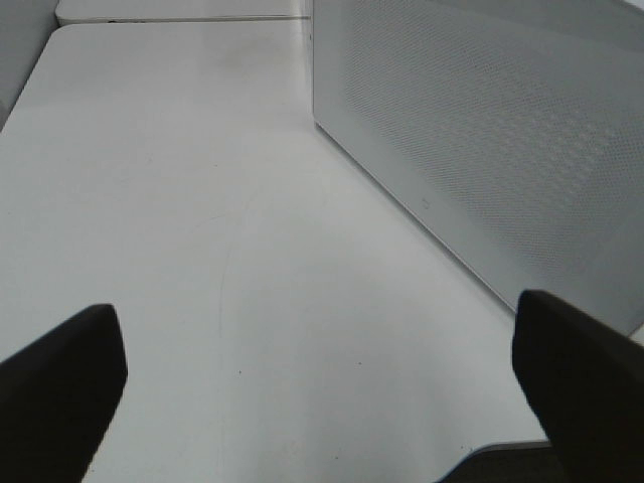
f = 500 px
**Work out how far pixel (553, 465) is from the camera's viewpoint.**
0.344 meters

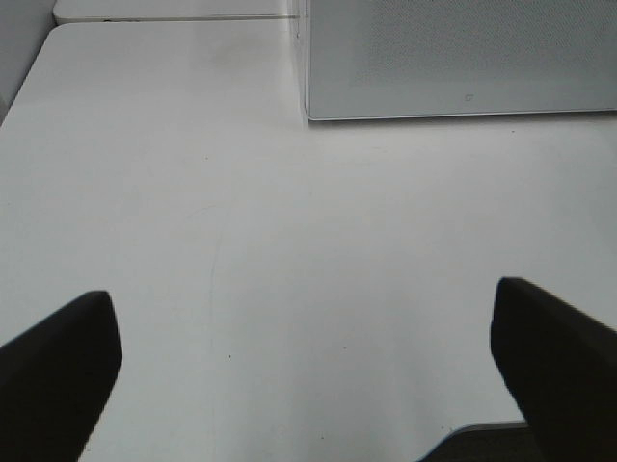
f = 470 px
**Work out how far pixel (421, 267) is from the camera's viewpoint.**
0.432 meters

